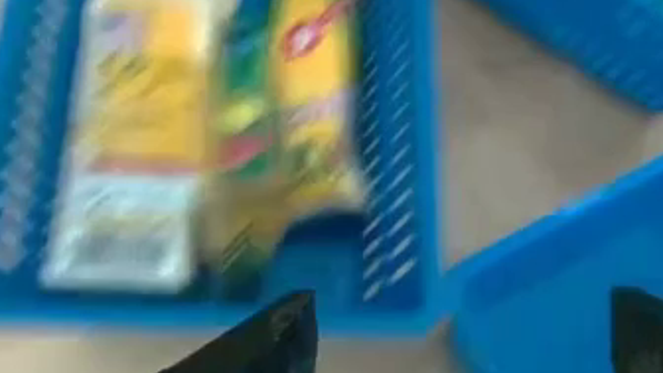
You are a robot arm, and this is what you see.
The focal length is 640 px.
Gripper aimed at the tray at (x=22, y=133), within 5 centimeters?
A: Yes
B: No
B: No
Determine if the end effector, advanced 10 centimeters along its pointing direction, would still be short of the tray.
A: Yes
B: No
B: No
Do you know how far the fingertips are from the yellow-orange packets?
A: 11.7 centimeters
B: 4.6 centimeters
C: 2.9 centimeters
D: 7.3 centimeters
A: 11.7 centimeters
